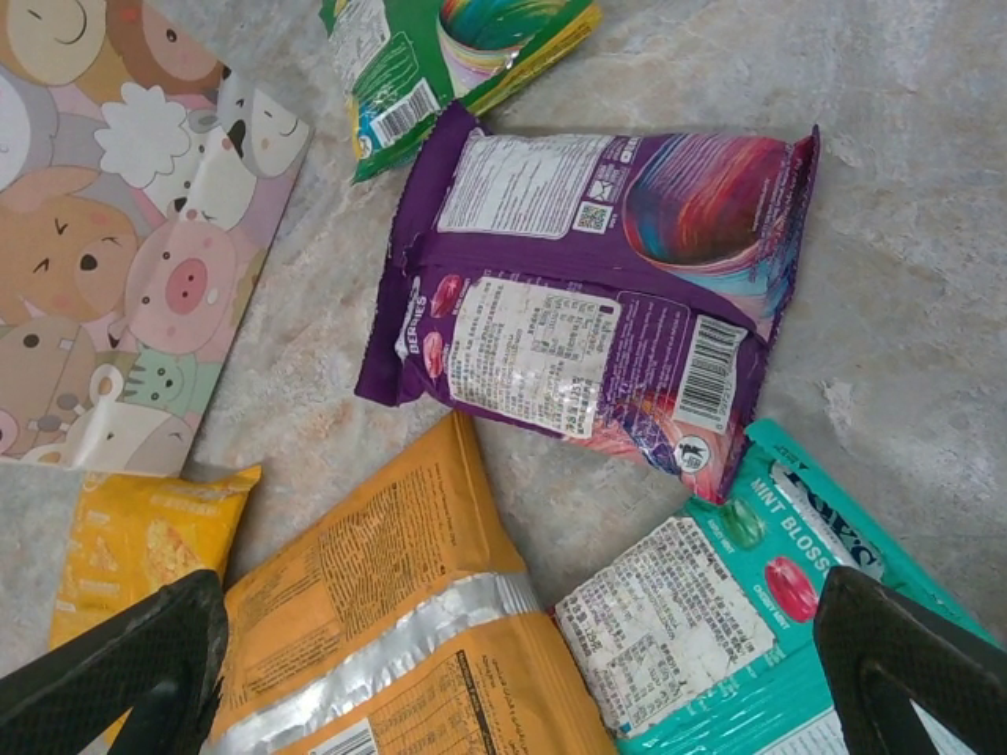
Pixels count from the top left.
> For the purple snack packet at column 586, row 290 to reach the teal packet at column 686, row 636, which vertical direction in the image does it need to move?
down
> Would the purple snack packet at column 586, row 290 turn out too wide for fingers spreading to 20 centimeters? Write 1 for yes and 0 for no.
0
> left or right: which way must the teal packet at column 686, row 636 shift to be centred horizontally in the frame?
left
